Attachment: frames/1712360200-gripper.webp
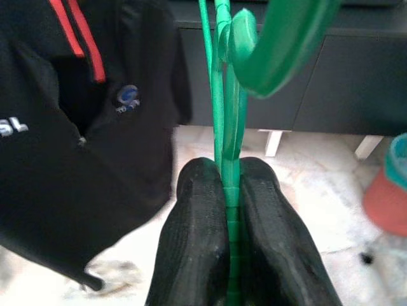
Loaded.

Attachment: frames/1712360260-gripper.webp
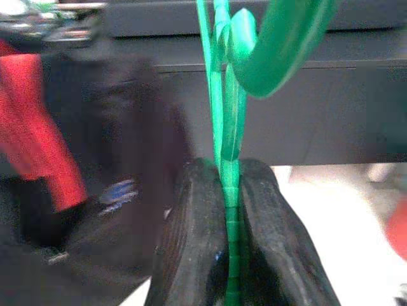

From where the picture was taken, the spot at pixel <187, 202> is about 67 mm away.
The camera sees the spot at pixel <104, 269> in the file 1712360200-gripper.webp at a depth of 792 mm.
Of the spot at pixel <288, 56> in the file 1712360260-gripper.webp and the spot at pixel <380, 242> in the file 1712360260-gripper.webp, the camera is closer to the spot at pixel <288, 56> in the file 1712360260-gripper.webp.
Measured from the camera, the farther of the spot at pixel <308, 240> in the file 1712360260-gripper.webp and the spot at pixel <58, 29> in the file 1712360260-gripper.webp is the spot at pixel <58, 29> in the file 1712360260-gripper.webp.
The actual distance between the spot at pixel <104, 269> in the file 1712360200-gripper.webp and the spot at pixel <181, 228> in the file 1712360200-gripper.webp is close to 863 mm.
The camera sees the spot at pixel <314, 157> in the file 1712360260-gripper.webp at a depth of 762 mm.
